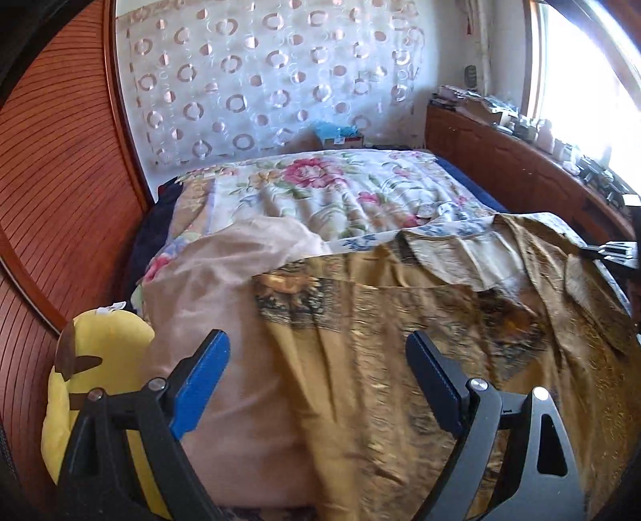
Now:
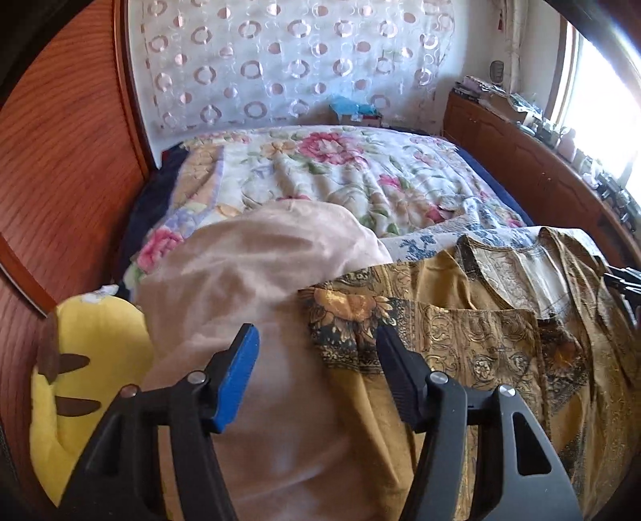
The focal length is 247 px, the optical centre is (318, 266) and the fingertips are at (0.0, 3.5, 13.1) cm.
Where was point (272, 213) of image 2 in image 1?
[238, 228]
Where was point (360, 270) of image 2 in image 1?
[297, 260]
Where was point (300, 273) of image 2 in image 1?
[254, 266]
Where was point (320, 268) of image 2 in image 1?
[268, 261]
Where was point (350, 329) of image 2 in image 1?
[285, 298]
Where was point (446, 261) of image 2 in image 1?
[382, 252]
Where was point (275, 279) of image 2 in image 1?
[236, 271]
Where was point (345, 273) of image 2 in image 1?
[286, 263]
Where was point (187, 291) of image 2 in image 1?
[177, 287]
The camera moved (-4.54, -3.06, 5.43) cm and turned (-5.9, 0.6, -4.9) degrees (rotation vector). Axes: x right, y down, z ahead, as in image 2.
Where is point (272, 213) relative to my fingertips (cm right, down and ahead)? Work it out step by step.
Same point in image 1: (238, 228)
Lens distortion: too large to triangulate
Estimated depth ≈ 17.9 cm
Right of the camera = (x - centre x) * depth / focal length = (272 - 318) * 17.9 / 247 = -3.3 cm
Down from the camera = (y - centre y) * depth / focal length = (213 - 266) * 17.9 / 247 = -3.8 cm
Offset = (right, down, depth) - fingertips = (-3.3, -3.8, 17.9) - (0.0, 3.5, 13.1) = (-3.3, -7.3, 4.8) cm
Would the fingertips close on that exact spot? no
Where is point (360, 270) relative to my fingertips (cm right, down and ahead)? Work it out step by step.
Same point in image 1: (297, 260)
Lens distortion: small
With the camera's turn undone = (297, 260) rotated by (5.9, -0.6, 4.9) degrees = (296, 233)
Disparity in x = 296 - 360 = -64 px
Pixels from centre = 296 - 318 = -22 px
Depth = (focal length * move right - pixels from centre * move ahead) / disparity = (247 * (-4.54) - (-22) * 5.43) / (-64) = (-1121.38 - (-119.46)) / (-64) = -1001.92 / (-64) = 15.7 cm
Right of the camera = (x - centre x) * depth / focal length = (360 - 318) * 15.7 / 247 = 2.7 cm
Down from the camera = (y - centre y) * depth / focal length = (270 - 266) * 15.7 / 247 = 0.3 cm
Offset = (right, down, depth) - fingertips = (2.7, 0.3, 15.7) - (0.0, 3.5, 13.1) = (2.7, -3.2, 2.6) cm
Would the fingertips close on that exact spot? no
